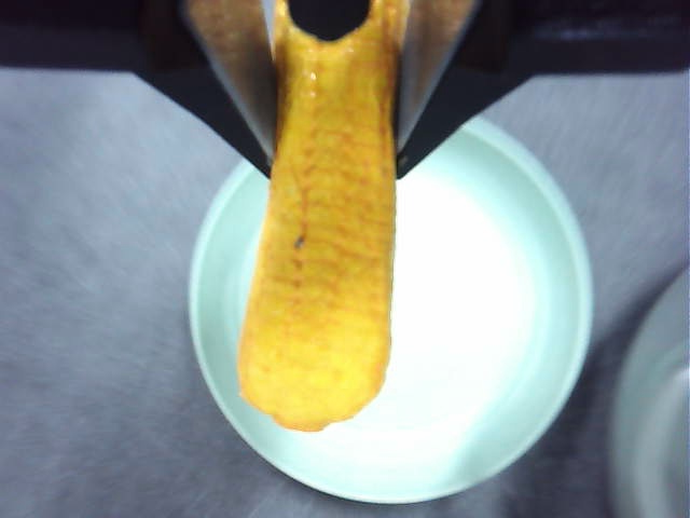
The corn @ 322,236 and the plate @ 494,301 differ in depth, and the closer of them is the corn.
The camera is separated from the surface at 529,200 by 25.9 centimetres.
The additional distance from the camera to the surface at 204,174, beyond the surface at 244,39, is 20.2 centimetres.
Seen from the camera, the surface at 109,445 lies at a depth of 27.5 centimetres.
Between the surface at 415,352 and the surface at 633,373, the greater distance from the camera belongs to the surface at 415,352.
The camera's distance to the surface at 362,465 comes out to 24.4 centimetres.
